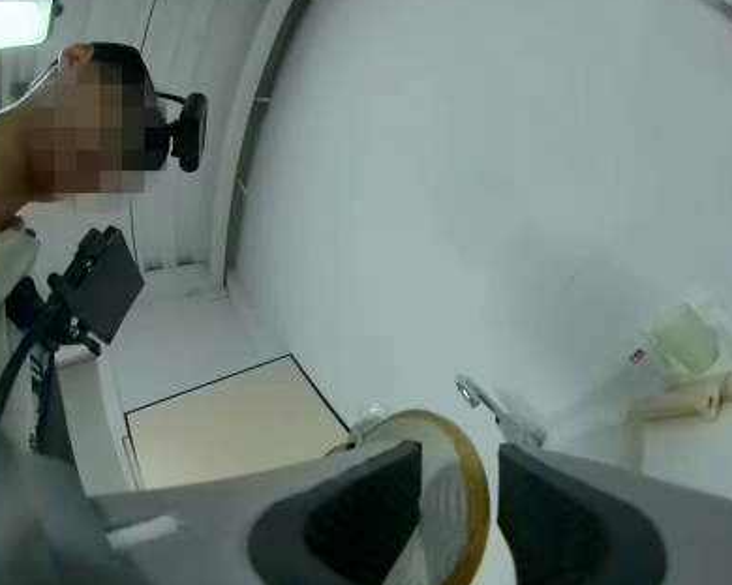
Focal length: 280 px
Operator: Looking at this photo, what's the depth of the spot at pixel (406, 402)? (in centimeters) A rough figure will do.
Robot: about 93 centimeters
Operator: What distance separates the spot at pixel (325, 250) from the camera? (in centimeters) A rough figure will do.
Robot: about 114 centimeters
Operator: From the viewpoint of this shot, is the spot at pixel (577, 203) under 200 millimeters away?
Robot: nope
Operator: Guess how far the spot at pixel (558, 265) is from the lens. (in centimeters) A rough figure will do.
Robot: about 48 centimeters
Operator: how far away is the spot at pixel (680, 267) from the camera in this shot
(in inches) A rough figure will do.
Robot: about 11 inches
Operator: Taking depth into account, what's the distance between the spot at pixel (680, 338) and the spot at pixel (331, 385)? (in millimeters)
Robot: about 1299 millimeters
